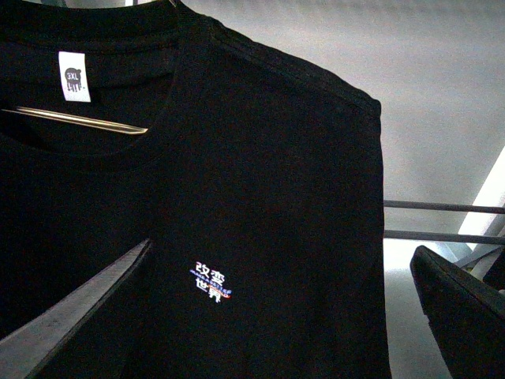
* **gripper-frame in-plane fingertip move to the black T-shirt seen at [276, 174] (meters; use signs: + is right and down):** [0.01, 0.03]
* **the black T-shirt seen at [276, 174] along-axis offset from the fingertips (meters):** 0.13
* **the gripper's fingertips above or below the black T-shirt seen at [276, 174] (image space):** below
